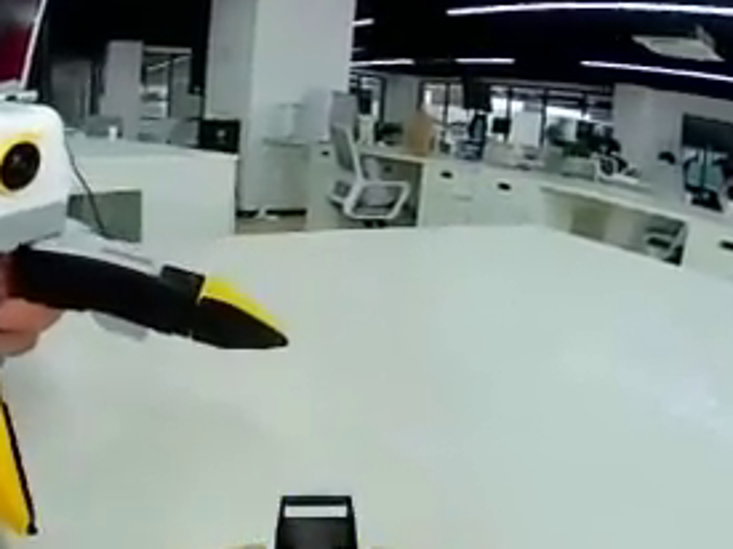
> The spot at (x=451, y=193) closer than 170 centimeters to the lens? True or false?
False.
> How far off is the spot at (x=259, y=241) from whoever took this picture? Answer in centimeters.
69.4 centimeters.
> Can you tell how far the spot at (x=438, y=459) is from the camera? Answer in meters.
0.256 meters.
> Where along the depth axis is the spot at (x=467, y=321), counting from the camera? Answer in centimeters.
46.2 centimeters.
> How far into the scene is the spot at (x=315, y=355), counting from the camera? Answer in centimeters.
36.5 centimeters.
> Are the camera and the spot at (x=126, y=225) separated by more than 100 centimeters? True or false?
True.
